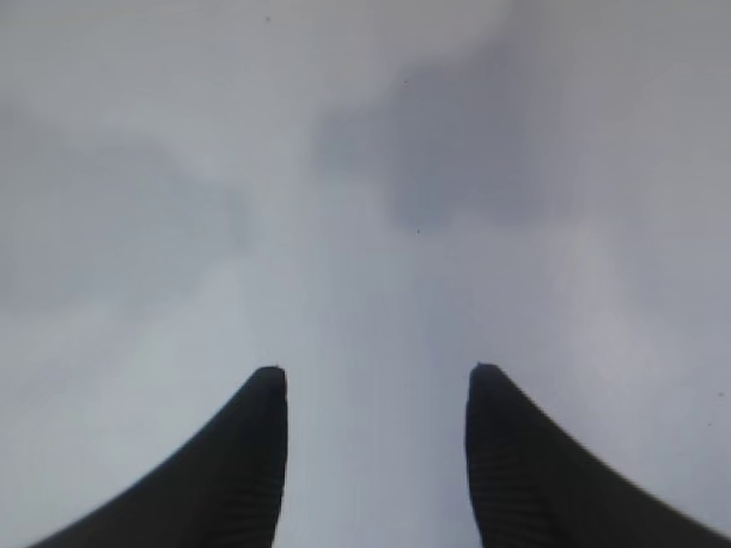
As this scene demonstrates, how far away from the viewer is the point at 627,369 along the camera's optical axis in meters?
0.251

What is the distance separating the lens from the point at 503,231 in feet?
0.790

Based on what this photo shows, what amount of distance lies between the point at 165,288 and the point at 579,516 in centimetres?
19.6

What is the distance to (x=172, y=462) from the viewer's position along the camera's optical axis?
0.277 feet

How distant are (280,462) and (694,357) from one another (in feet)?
0.688

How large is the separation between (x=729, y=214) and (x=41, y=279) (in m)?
0.279

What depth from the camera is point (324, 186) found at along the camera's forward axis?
234 mm

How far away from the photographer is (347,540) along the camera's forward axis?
0.250 metres

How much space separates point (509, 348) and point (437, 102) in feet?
0.345

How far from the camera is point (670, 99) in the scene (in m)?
0.240

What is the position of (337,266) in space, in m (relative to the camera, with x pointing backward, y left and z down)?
(-0.238, 0.011, -0.003)

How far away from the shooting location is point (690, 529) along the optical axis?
0.067 m

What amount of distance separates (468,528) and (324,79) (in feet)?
0.637

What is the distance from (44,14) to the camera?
0.723 feet

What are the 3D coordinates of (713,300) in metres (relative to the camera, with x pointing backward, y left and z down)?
(-0.250, -0.147, 0.011)

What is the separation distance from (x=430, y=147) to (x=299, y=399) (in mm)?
115

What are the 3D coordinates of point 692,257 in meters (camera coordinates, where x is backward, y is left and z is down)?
(-0.248, -0.136, -0.007)

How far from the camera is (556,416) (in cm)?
25.1
